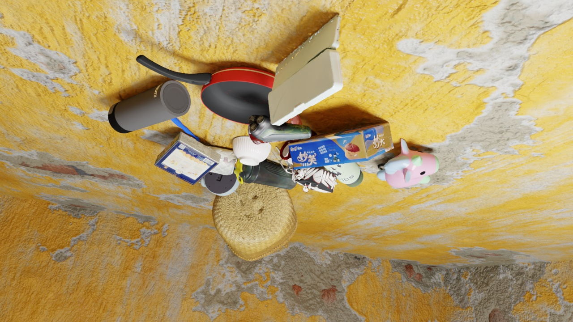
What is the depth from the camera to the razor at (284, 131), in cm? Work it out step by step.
Edge pixels: (248, 129), (311, 129)
Real size parallel to the image plane ≈ 14.4 cm
Apparent size = 311 − 248 = 63 px
Focal length ≈ 410 px
Depth = focal length × real size / apparent size = 410 × 14.4 / 63 = 93.7 cm
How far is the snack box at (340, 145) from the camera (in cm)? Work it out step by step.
Edge pixels: (291, 157), (392, 138)
Real size parallel to the image plane ≈ 25.0 cm
Apparent size = √((392 − 291)² + (157 − 138)²) = 103 px
Depth = focal length × real size / apparent size = 410 × 25.0 / 103 = 99.5 cm
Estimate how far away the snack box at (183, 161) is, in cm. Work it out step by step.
Edge pixels: (166, 147), (209, 171)
Real size parallel to the image plane ≈ 15.0 cm
Apparent size = √((209 − 166)² + (171 − 147)²) = 49 px
Depth = focal length × real size / apparent size = 410 × 15.0 / 49 = 125.5 cm
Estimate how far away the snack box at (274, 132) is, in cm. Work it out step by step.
Edge pixels: (248, 129), (308, 129)
Real size parallel to the image plane ≈ 15.2 cm
Apparent size = 308 − 248 = 60 px
Depth = focal length × real size / apparent size = 410 × 15.2 / 60 = 103.9 cm
